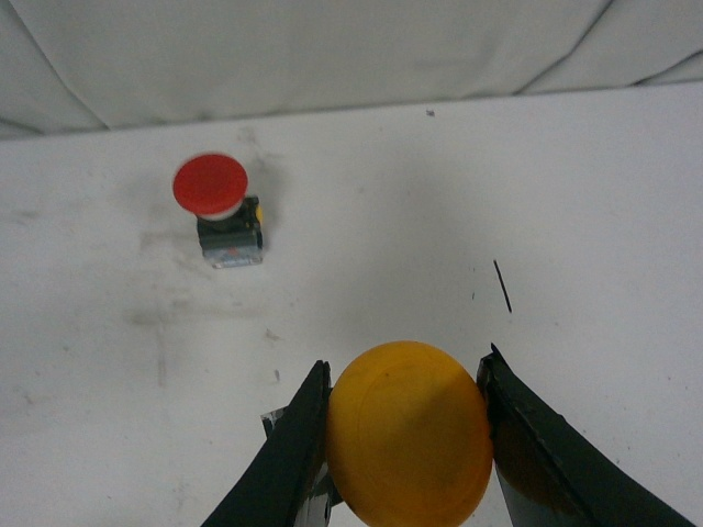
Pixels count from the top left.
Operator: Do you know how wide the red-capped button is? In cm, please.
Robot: 4
